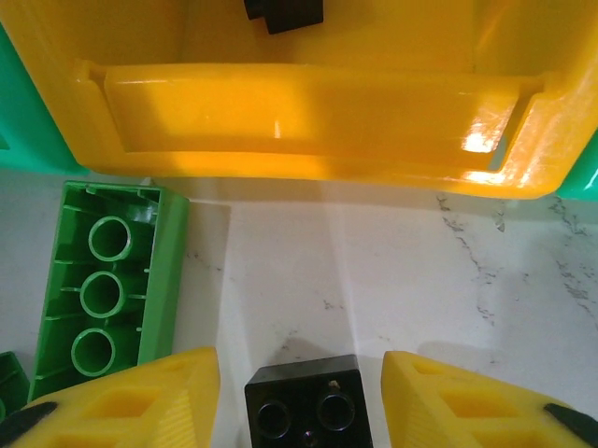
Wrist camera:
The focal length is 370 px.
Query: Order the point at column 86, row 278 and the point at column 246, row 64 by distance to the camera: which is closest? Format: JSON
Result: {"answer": "point at column 246, row 64"}
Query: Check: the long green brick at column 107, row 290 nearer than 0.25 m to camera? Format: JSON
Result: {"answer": true}
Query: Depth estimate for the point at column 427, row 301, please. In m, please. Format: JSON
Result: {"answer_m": 0.115}
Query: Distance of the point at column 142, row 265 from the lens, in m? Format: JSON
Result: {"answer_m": 0.115}
